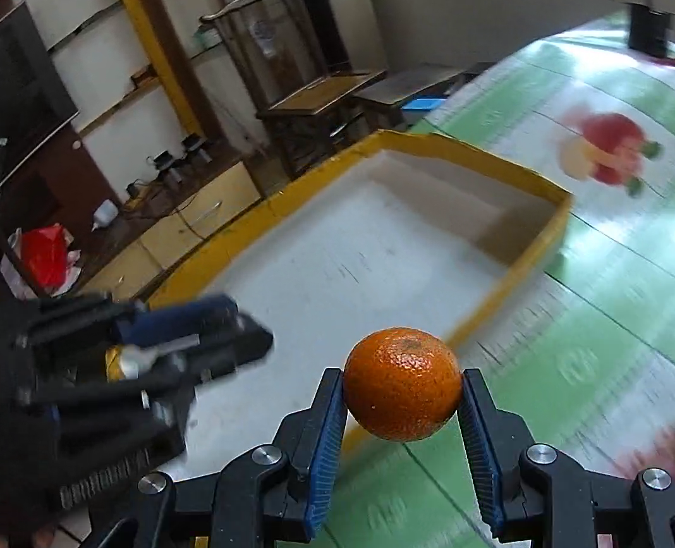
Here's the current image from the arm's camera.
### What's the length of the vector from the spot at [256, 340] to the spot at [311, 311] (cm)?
approx. 9.8 cm

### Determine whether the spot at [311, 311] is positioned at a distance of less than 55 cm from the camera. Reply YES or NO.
YES

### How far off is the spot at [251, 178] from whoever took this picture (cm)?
approx. 171.9 cm

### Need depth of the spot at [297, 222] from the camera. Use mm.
approx. 314 mm

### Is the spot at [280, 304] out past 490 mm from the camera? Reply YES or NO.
NO

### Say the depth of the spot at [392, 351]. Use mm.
approx. 106 mm

